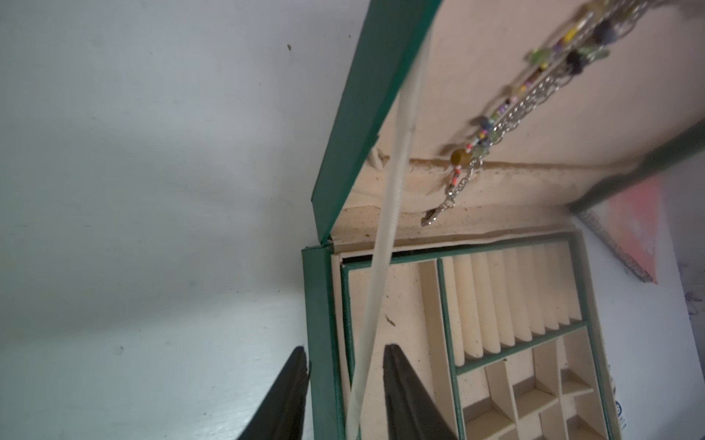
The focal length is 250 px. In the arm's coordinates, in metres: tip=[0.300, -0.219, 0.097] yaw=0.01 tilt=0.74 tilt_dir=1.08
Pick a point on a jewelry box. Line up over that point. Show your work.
Jewelry box: at (320, 323)
Going straight down, the gripper lands at: (321, 332)
Offset right in the picture ≈ 0.004 m
Offset up in the picture ≈ 0.001 m
Picture right, in the arm's axes = (cos(yaw), sin(yaw)) = (cos(0.01), sin(0.01)) = (1.000, 0.010)
Picture up, in the arm's axes = (-sin(yaw), cos(yaw)) = (-0.010, 1.000)
Move = offset right * picture right + offset up * picture up = 0.004 * (1.000, 0.010) + 0.001 * (-0.010, 1.000) = (0.004, 0.001) m
Target = tip + move = (0.300, -0.219) + (0.004, 0.001) = (0.304, -0.218) m
Length of the move = sqrt(0.004^2 + 0.001^2) = 0.004 m
Lined up already (within 0.02 m)? 0.004 < 0.02, so yes
